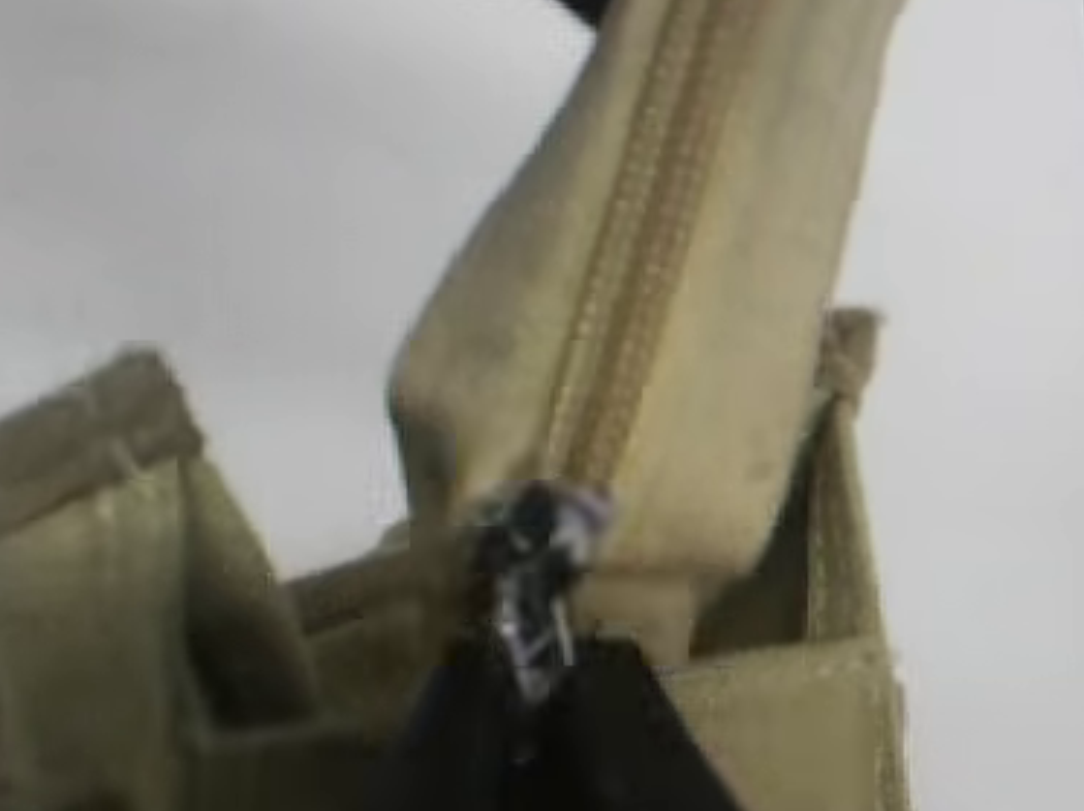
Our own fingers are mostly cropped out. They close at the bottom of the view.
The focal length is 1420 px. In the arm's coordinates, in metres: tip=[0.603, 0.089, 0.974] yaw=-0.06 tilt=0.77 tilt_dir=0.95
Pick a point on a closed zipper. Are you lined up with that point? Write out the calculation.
Closed zipper: pixel (666, 181)
Where the gripper would land if lowered vertically: (70, 771)
Offset right in the picture ≈ -0.001 m
Offset up in the picture ≈ 0.045 m
Picture right, in the arm's axes = (cos(yaw), sin(yaw)) = (cos(-0.06), sin(-0.06)) = (0.998, -0.060)
Picture up, in the arm's axes = (-sin(yaw), cos(yaw)) = (0.060, 0.998)
Move = offset right · picture right + offset up · picture up = -0.001 · (0.998, -0.060) + 0.045 · (0.060, 0.998) = (0.002, 0.045) m
Goal = tip + move = (0.603, 0.089) + (0.002, 0.045) = (0.605, 0.134) m
Distance to move = √(0.002² + 0.045²) = 0.045 m
Lined up (within 0.02 m)? 0.045 ≥ 0.02, so no
